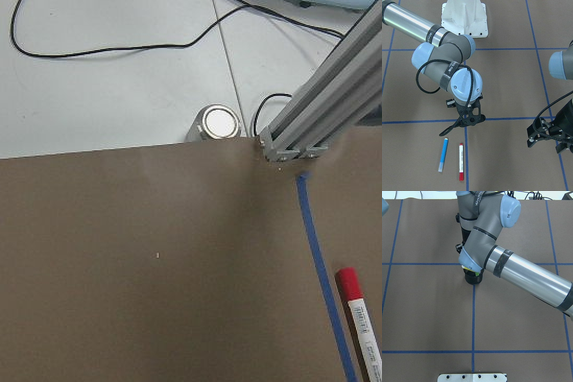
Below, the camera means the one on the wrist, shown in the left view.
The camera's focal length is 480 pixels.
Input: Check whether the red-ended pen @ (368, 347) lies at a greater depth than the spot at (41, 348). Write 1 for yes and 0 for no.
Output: 1
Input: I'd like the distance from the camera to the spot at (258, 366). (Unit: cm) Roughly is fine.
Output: Approximately 44 cm.
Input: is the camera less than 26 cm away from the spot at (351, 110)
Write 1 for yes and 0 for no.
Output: 0
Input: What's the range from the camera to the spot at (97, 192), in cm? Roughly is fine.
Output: Approximately 45 cm.
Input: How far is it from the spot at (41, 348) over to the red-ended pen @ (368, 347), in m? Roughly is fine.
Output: Approximately 0.30 m.
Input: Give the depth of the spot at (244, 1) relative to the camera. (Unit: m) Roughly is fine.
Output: Approximately 0.71 m.
